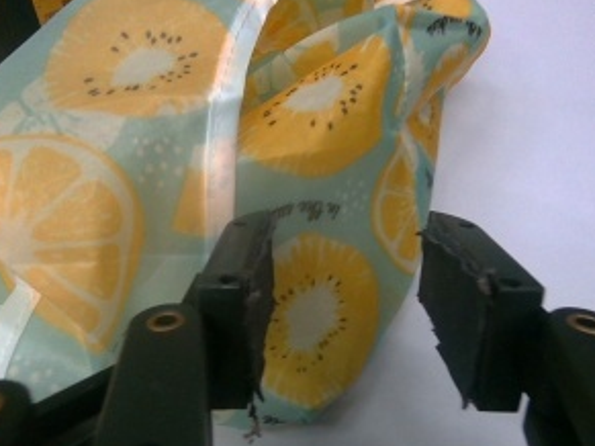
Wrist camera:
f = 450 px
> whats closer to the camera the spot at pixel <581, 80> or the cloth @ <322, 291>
The cloth @ <322, 291>
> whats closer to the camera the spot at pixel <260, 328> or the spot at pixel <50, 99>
The spot at pixel <260, 328>
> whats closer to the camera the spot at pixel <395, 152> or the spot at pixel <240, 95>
The spot at pixel <240, 95>
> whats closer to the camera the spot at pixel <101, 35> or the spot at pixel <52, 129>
The spot at pixel <52, 129>
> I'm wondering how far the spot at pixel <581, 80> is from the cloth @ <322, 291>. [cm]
About 21.2 cm
